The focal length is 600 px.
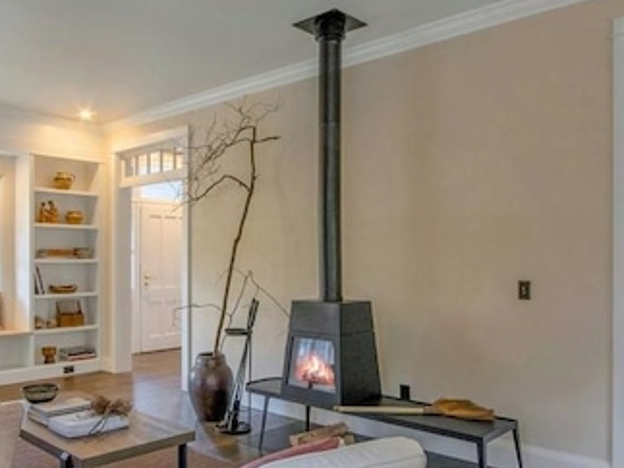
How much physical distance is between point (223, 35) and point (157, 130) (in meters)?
2.11

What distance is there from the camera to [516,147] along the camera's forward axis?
364 centimetres

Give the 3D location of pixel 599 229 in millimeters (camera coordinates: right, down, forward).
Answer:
(1516, -20, 3336)

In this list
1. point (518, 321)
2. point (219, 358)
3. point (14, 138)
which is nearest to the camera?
point (518, 321)

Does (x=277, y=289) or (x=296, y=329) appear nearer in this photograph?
(x=296, y=329)

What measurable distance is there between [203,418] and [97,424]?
187cm

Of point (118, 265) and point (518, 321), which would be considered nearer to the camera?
point (518, 321)

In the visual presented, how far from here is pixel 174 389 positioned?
5.58 meters

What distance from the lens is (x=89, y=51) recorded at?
425 cm

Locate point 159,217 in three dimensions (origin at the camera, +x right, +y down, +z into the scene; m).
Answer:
(-2.14, -0.22, 8.15)

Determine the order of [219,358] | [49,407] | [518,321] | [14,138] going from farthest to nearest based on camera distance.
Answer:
1. [14,138]
2. [219,358]
3. [518,321]
4. [49,407]

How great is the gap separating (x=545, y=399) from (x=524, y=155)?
1399mm

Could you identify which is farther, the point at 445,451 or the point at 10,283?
the point at 10,283

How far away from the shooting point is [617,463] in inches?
127

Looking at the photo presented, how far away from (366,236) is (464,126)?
1004mm

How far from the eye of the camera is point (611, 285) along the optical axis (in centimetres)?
328

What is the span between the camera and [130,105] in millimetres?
5762

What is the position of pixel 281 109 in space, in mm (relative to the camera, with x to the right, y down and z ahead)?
(-269, -1008, 4893)

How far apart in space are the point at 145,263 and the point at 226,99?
3.47 m

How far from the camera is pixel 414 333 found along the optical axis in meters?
4.03

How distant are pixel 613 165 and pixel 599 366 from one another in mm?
1066

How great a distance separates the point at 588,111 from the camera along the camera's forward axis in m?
3.40

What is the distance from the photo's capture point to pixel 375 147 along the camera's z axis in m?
4.28
